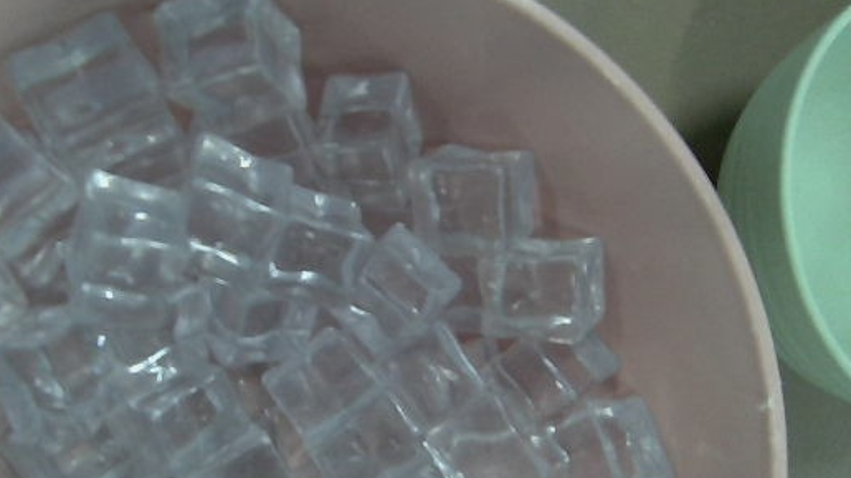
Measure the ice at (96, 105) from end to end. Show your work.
Physical size ≈ 3.2 cm
Edges: (63, 34), (130, 177)
Size in pixels = √((130 − 63)² + (177 − 34)²) = 158 px
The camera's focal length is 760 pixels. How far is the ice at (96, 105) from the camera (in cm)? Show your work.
Depth = focal length × physical size ÷ size in pixels = 760 × 3.2 ÷ 158 = 15.4 cm
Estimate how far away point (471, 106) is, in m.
0.178
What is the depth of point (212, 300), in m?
0.178
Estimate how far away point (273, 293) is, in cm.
18.1
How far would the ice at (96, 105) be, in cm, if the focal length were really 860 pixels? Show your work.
Depth = focal length × physical size ÷ size in pixels = 860 × 3.2 ÷ 158 = 17.4 cm
